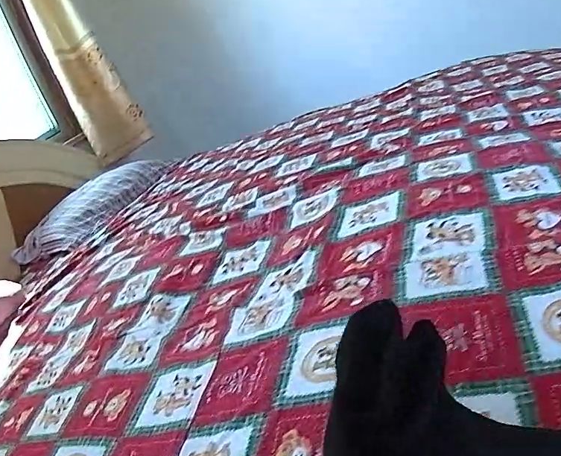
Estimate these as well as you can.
**Question:** What depth would a depth sensor at the camera report for the spot at column 350, row 183, in mm?
**Answer:** About 688mm

**Question:** What's nearer the camera in this picture, the spot at column 6, row 209 or the spot at column 224, row 324?
**Answer:** The spot at column 224, row 324

**Question:** If you measured straight from the spot at column 196, row 95 to the spot at column 6, row 209 with a ruler, what would you get, in mm?
**Answer:** About 1294mm

